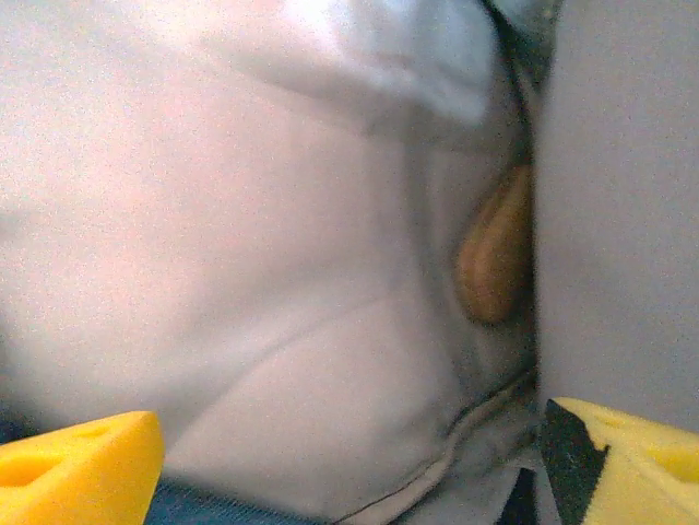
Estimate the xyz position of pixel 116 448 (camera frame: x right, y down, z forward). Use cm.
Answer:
(-4.2, 3.4, 7.8)

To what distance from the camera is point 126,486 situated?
0.081m

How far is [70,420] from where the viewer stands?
6.50 inches

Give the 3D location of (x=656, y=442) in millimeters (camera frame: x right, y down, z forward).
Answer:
(51, 29, 70)

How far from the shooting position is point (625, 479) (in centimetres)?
6.6

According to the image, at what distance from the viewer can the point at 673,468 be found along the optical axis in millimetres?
68

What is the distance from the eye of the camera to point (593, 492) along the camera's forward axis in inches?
2.95

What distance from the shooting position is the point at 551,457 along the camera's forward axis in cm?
9.0

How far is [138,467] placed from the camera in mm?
85

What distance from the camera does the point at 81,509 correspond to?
6.8 cm

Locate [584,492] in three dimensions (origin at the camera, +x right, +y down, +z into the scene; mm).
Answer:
(44, 42, 78)

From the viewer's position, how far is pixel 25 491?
0.061 m
